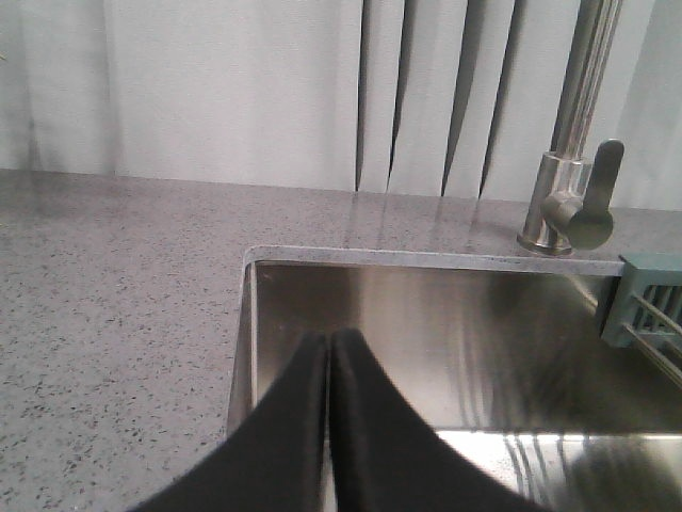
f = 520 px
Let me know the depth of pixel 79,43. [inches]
about 22 in
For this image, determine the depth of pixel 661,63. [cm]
about 63 cm
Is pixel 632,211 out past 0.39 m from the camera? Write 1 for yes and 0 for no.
1
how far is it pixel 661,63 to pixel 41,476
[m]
about 0.72 m
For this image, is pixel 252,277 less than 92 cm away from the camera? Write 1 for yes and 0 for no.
1
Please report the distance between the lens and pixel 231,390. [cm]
about 30 cm
